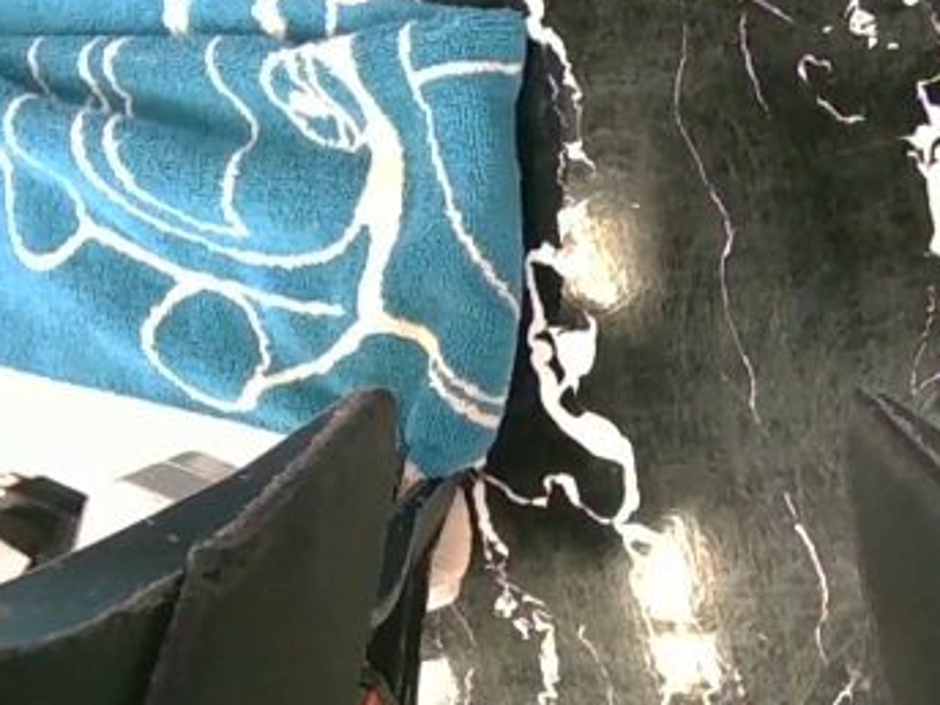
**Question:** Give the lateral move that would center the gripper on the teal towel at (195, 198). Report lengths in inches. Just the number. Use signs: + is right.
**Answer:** -5.0

